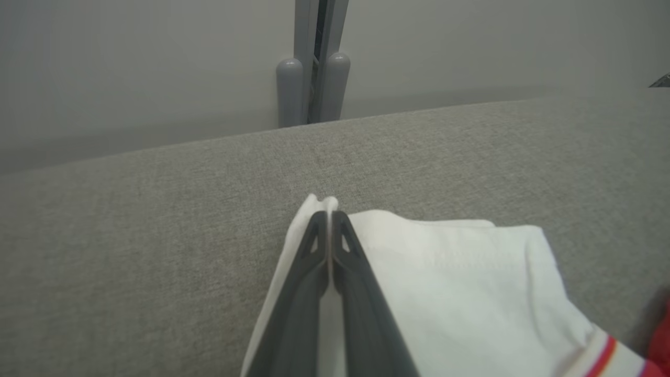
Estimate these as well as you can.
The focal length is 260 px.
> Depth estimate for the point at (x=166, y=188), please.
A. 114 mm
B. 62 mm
A. 114 mm
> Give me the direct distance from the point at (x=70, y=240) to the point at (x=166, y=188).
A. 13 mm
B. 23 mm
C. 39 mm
C. 39 mm
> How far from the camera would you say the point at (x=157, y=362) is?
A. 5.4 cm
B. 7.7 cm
B. 7.7 cm
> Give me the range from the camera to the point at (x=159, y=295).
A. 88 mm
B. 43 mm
A. 88 mm
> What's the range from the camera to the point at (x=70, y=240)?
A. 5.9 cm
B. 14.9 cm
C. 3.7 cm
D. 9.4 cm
D. 9.4 cm
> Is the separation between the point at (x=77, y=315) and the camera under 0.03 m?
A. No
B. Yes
A. No
